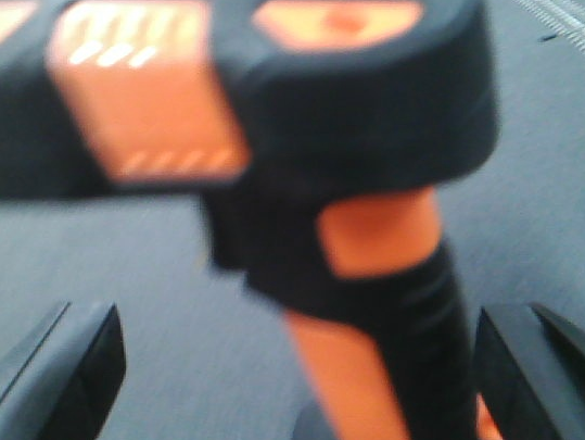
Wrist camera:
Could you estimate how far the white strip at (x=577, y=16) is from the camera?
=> 43.2 cm.
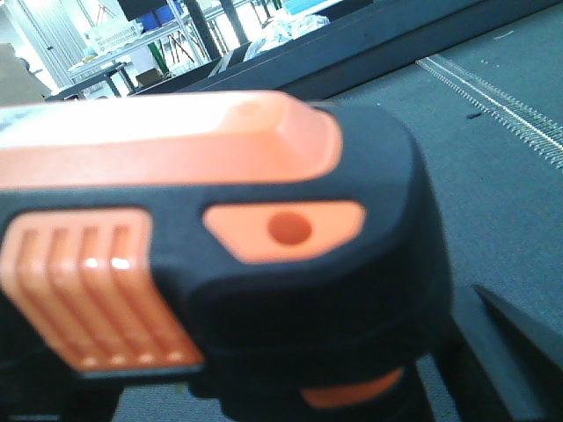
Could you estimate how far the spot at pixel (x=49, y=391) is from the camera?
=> 7.1 cm.
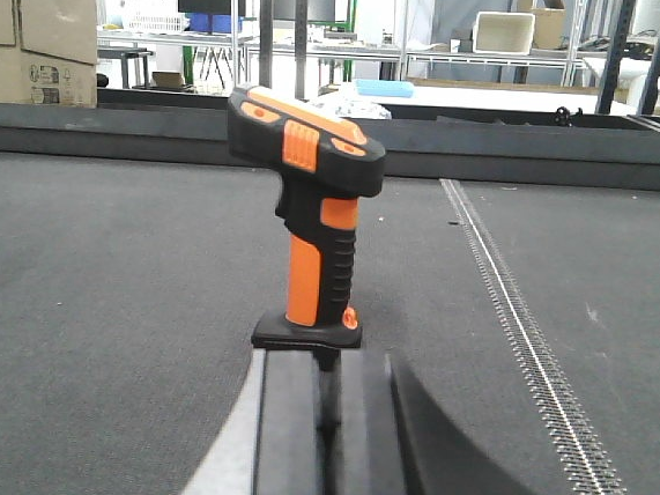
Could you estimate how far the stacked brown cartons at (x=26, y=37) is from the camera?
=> 92.1 cm.
